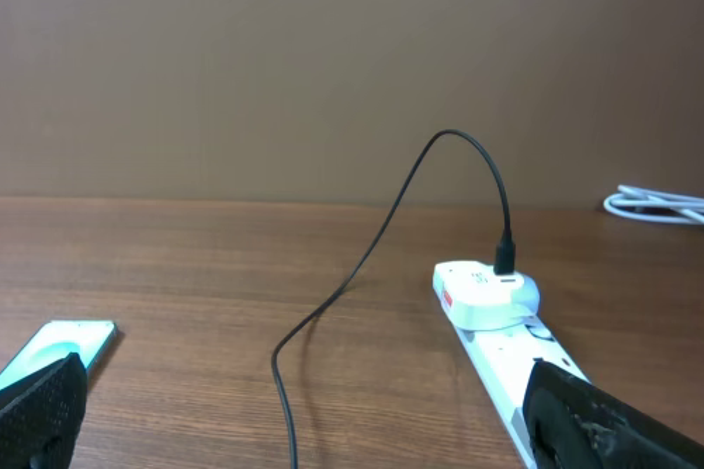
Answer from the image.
### In the left-right direction, how far is the phone from the fingers?
A: 20.6 centimetres left
B: 20.6 centimetres right
A

### How far forward along the tool axis does the phone sit relative to the gripper's fingertips?
A: 23.4 centimetres
B: 13.5 centimetres
C: 7.8 centimetres
D: 4.5 centimetres
A

